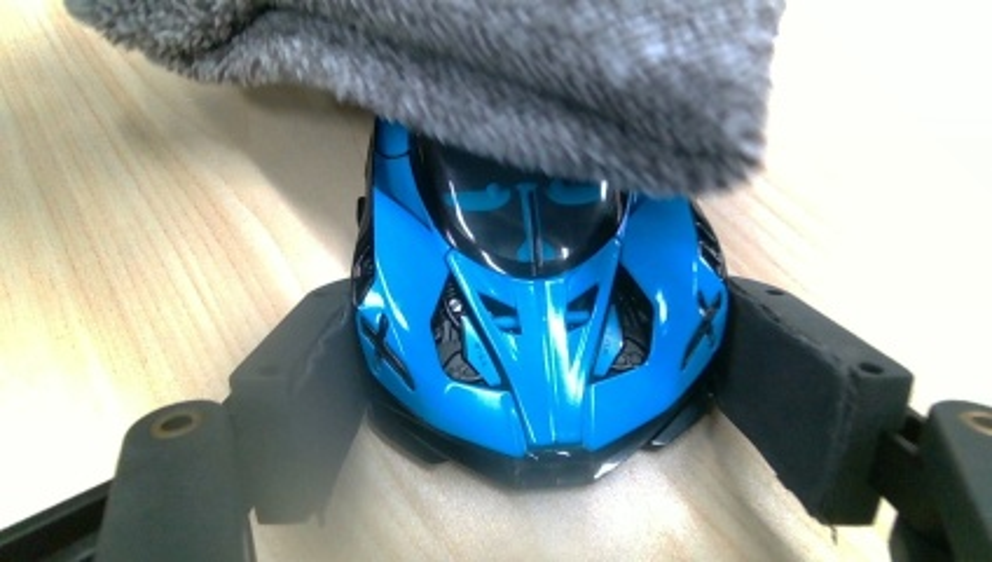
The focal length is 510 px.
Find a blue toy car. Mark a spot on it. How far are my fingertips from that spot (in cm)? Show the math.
Where the fingertips would meet: pixel (535, 310), depth ≈ 11.2 cm
Blue toy car: pixel (539, 286), depth ≈ 7.7 cm
Ahead = object depth − fingertip depth = 7.7 − 11.2 = -3.5 cm
Right of the fingertips ≈ -0.2 cm
Down from the fingertips ≈ -0.6 cm
Total distance = √(ahead² + right² + down²) = √((-3.5)² + (-0.2)² + (-0.6)²) = 3.6 cm
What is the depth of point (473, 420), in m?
0.074
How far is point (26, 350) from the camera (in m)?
0.110
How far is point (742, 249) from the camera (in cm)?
12.1
